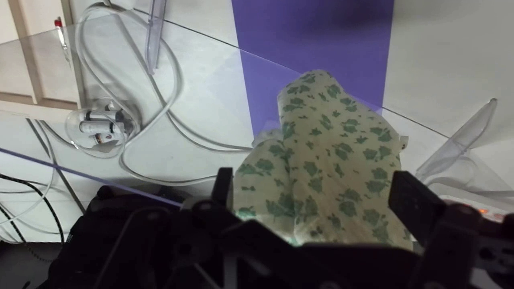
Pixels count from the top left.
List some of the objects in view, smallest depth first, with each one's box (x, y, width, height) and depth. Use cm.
white battery: [79, 120, 45, 14], 59.1 cm
clear plastic bowl: [65, 109, 66, 50], 59.8 cm
white battery: [80, 110, 44, 12], 60.6 cm
white power strip: [429, 183, 85, 39], 60.8 cm
white battery: [94, 133, 25, 11], 61.2 cm
white battery: [104, 102, 17, 9], 61.8 cm
white cable: [422, 157, 55, 33], 63.7 cm

